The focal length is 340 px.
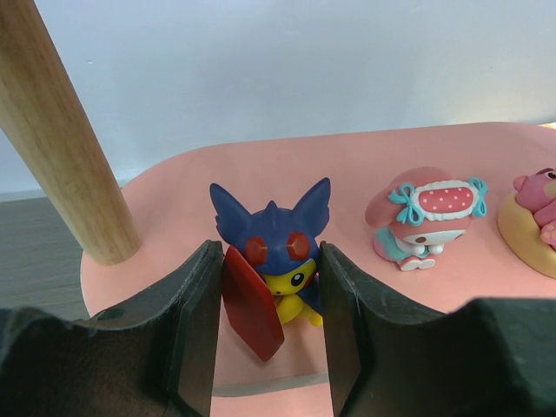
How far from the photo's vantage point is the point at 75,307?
379 mm

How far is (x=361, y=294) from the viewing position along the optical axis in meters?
0.088

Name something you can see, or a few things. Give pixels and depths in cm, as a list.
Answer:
- wooden shelf post (61, 148): 13.1 cm
- red-yellow-purple toy (276, 261): 12.4 cm
- pink round toy (424, 213): 15.1 cm

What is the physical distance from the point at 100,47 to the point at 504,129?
1.470 feet

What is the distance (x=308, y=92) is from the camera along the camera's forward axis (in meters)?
0.511

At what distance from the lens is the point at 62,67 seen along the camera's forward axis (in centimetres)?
12.4

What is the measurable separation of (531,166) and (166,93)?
42.6 centimetres

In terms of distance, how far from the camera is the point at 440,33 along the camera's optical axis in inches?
19.26

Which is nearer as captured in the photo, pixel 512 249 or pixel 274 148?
pixel 512 249

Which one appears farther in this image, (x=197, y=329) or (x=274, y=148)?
(x=274, y=148)

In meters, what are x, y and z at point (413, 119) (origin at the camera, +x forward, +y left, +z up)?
(0.587, -0.232, 0.157)

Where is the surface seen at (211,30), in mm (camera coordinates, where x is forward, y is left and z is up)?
(426, 85, 226)

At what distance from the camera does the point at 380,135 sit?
27.4 cm

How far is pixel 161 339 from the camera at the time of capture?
0.066 meters

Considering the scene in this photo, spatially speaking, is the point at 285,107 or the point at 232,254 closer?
the point at 232,254

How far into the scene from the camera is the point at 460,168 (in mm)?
248

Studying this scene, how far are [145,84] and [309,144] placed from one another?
302 millimetres

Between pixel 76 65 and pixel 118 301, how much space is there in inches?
14.99
